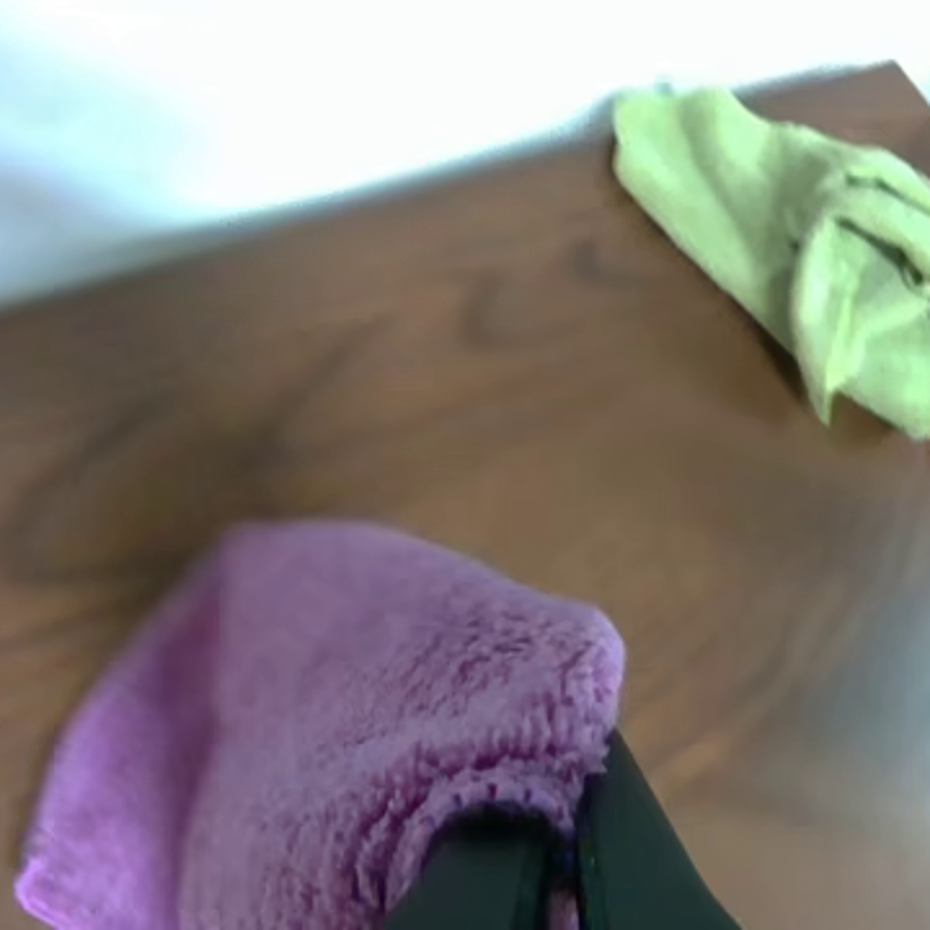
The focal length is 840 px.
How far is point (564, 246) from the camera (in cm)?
50.7
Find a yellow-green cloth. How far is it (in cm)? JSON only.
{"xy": [817, 228], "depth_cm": 49.6}
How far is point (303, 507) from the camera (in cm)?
38.2
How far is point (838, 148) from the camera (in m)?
0.579
